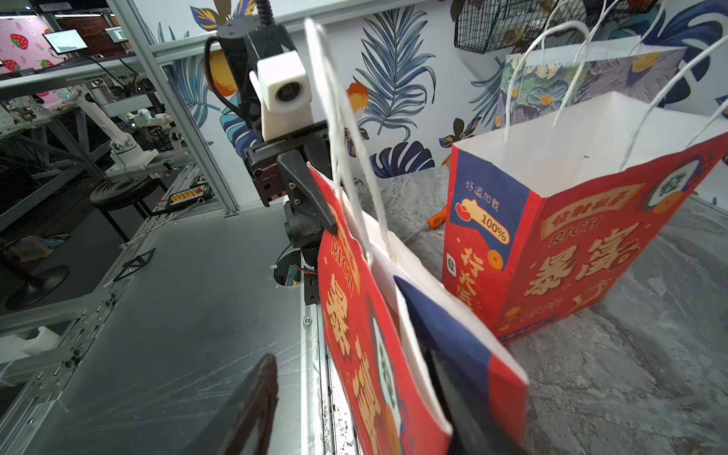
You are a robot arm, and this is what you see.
Query: Taking depth into account, what's the distance between the spot at pixel column 79, row 441 and the spot at pixel column 645, row 222 in m? Use a full sentence.
Result: The actual distance between the spot at pixel column 79, row 441 and the spot at pixel column 645, row 222 is close to 0.786 m.
Query: distance the spot at pixel column 528, row 140 and the spot at pixel column 249, row 319
Report lengths in m. Use a full sentence.
Result: The spot at pixel column 528, row 140 and the spot at pixel column 249, row 319 sit about 0.508 m from each other.
Query: Estimate the distance from the camera to the spot at pixel column 593, row 321. Report lengths in m. Use a full sentence.
Result: The distance from the camera to the spot at pixel column 593, row 321 comes out to 0.378 m.
Query: Of the spot at pixel column 592, row 65 and the spot at pixel column 528, row 140, which lies nearer to the camera? Use a full sentence.
Result: For the spot at pixel column 592, row 65 versus the spot at pixel column 528, row 140, closer to the camera is the spot at pixel column 528, row 140.
Query: Could you tell me how far apart the spot at pixel column 636, row 206 and the spot at pixel column 593, row 321 really are in m? Use a full sentence.
Result: The real-world distance between the spot at pixel column 636, row 206 and the spot at pixel column 593, row 321 is approximately 0.210 m.
Query: How much distance separates the camera from the spot at pixel column 636, row 206 in m? Use a full sentence.
Result: From the lens, the spot at pixel column 636, row 206 is about 0.254 m away.
Query: what is distance of the spot at pixel column 249, row 319 to the camera
Report lengths in m. Use a full sentence.
Result: From the viewpoint of this photo, the spot at pixel column 249, row 319 is 0.476 m away.
Query: Identify whichever of the spot at pixel column 79, row 441 and the spot at pixel column 645, row 222 lies farther from the camera. Use a full sentence.
Result: Between the spot at pixel column 79, row 441 and the spot at pixel column 645, row 222, the more distant from the lens is the spot at pixel column 79, row 441.
